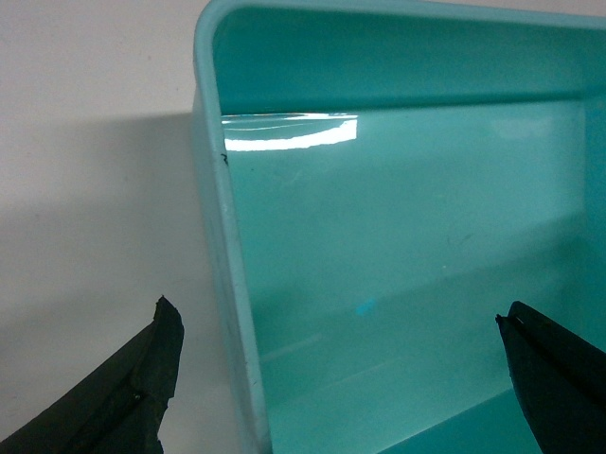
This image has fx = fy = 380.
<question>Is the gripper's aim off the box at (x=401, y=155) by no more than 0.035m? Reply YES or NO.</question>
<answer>NO</answer>
